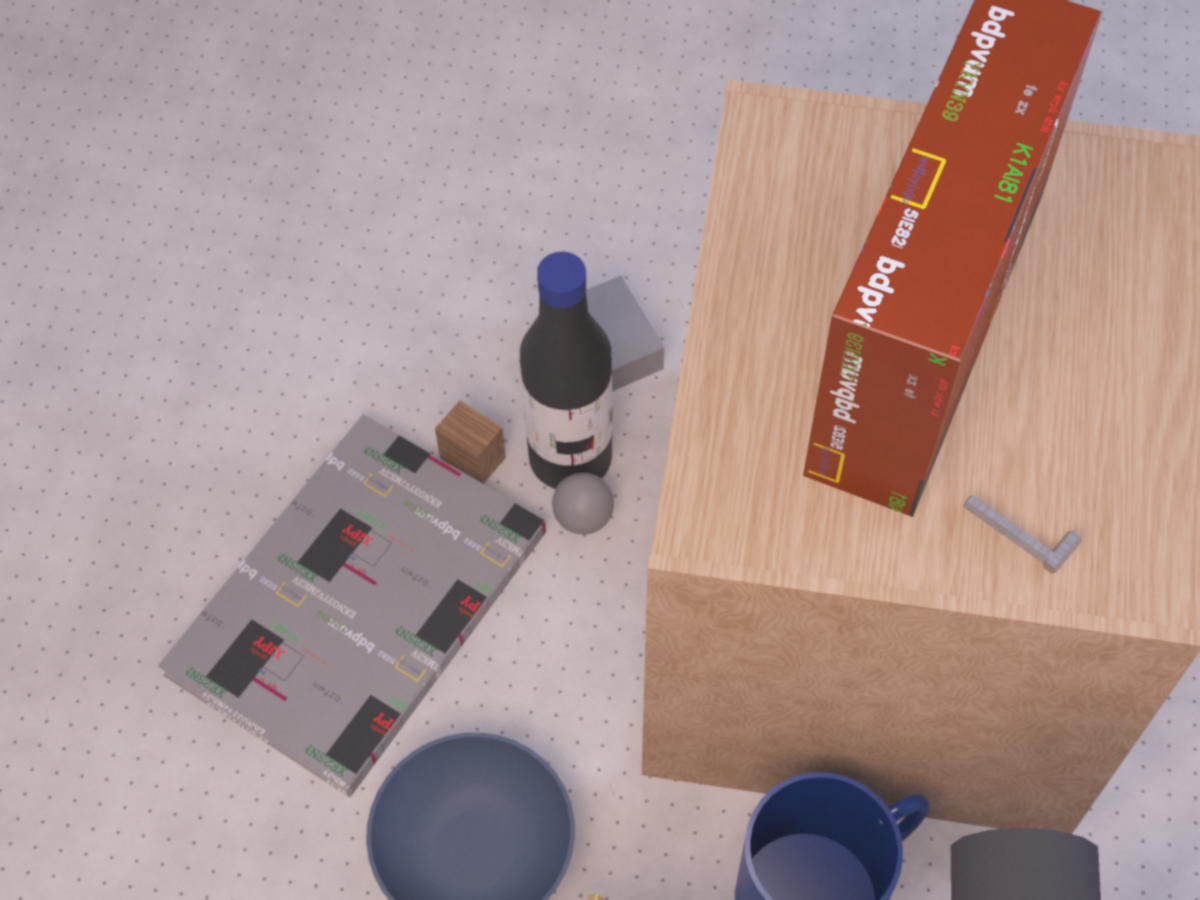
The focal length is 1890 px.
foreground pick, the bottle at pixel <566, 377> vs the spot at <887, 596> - The spot at <887, 596>
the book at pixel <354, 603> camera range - 4.2 ft
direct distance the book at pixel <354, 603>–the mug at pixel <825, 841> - 1.1 ft
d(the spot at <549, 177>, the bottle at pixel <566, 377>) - 1.0 ft
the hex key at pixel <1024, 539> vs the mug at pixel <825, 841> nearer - The hex key
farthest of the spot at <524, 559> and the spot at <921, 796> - The spot at <524, 559>
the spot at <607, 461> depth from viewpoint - 4.3 ft
